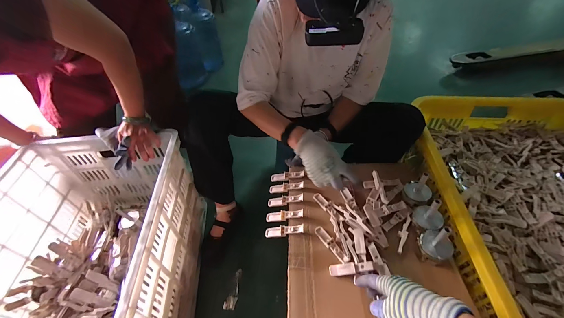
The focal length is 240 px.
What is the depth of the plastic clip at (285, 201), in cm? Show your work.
Opposite edges: (267, 204), (303, 196)
Physical size ~ 9.8 cm
Apparent size = sqrt((303 - 267)**2 + (204 - 196)**2) = 37 px
Depth = focal length * physical size / apparent size = 240 * 9.8 / 37 = 63.6 cm
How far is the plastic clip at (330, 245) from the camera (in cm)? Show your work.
Opposite edges: (316, 227), (347, 262)
Physical size ~ 10.7 cm
Apparent size = sqrt((347 - 316)**2 + (262 - 227)**2) = 47 px
Depth = focal length * physical size / apparent size = 240 * 10.7 / 47 = 54.6 cm
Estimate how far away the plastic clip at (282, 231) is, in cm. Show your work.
Opposite edges: (264, 233), (304, 228)
Physical size ~ 9.7 cm
Apparent size = sqrt((304 - 264)**2 + (233 - 228)**2) = 40 px
Depth = focal length * physical size / apparent size = 240 * 9.7 / 40 = 58.2 cm
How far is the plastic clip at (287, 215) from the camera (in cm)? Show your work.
Opposite edges: (266, 217), (303, 214)
Physical size ~ 9.5 cm
Apparent size = sqrt((303 - 266)**2 + (217 - 214)**2) = 37 px
Depth = focal length * physical size / apparent size = 240 * 9.5 / 37 = 61.6 cm
